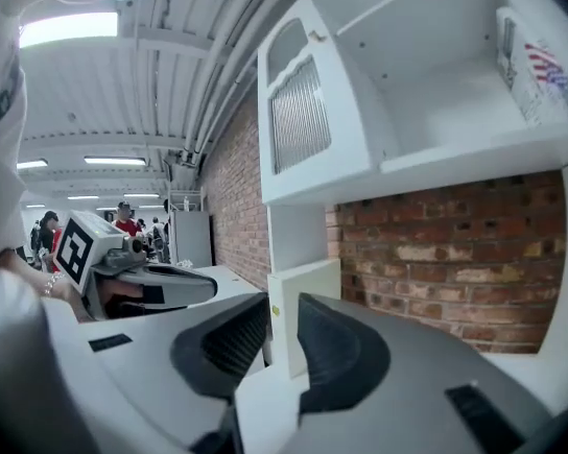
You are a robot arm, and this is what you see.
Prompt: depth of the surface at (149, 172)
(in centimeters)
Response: 325.4 centimeters.

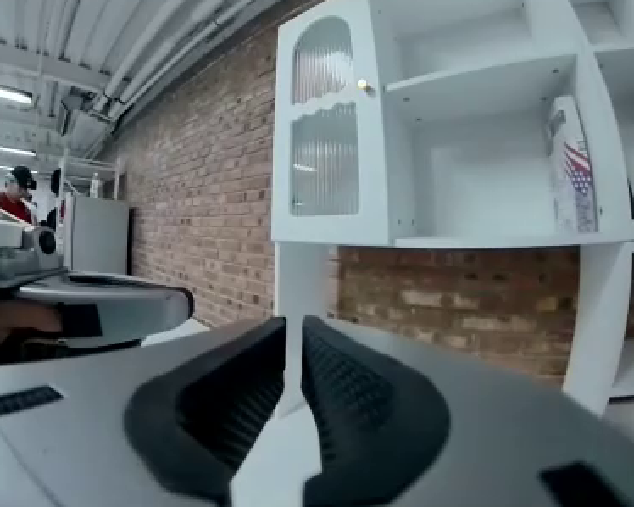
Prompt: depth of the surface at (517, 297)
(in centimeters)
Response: 60.5 centimeters.

